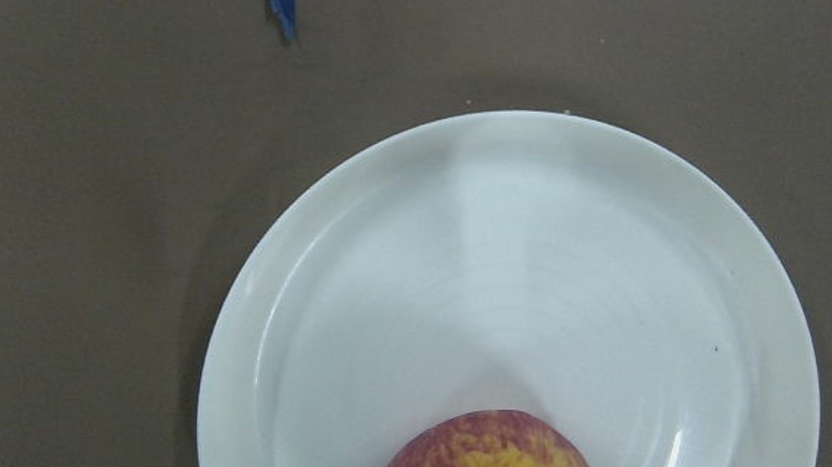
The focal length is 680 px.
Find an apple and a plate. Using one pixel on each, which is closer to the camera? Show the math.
Apple: pixel (490, 463), depth ≈ 17.8 cm
Plate: pixel (544, 241), depth ≈ 20.5 cm
Depths: 17.8 < 20.5
Answer: apple
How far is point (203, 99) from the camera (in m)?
0.203
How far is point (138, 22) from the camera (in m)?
0.202
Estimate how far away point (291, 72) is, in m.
0.204
